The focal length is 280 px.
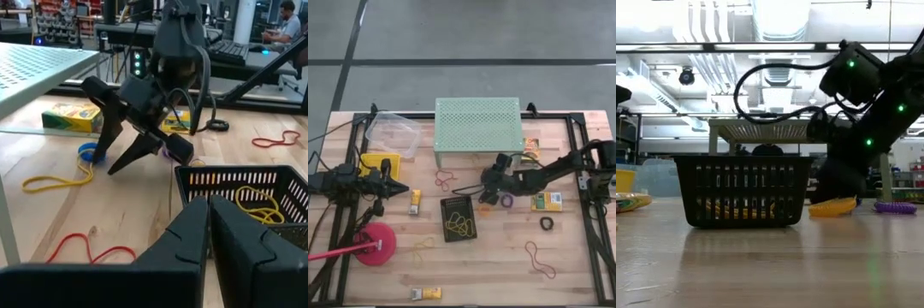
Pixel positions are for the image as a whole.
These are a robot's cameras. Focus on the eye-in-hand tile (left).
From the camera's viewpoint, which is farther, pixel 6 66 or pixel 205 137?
pixel 205 137

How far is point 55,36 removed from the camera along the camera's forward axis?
14.556ft

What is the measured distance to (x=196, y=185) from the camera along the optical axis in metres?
0.344

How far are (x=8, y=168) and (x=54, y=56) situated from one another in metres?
0.174

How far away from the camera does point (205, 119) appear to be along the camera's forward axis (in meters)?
0.657

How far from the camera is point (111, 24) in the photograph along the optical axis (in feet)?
3.965

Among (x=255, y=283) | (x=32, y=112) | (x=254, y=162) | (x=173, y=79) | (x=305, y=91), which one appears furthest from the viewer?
(x=305, y=91)

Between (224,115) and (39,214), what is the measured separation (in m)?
0.494

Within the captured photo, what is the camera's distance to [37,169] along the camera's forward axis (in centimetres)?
42.9

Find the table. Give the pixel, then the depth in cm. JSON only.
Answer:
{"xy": [121, 199], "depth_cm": 36.8}

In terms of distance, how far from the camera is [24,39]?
180.07 inches

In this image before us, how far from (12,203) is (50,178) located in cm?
6.4

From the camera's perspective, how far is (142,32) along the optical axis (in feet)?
3.749

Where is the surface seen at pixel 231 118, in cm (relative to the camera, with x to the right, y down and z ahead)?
(19.3, -8.8, 67.3)

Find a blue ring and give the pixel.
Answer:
(86,155)

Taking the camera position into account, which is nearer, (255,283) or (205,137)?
(255,283)

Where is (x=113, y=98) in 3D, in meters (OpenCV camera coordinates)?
(-0.057, -0.081, 0.410)

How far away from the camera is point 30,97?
0.826 feet

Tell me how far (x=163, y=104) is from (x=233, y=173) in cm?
12.7
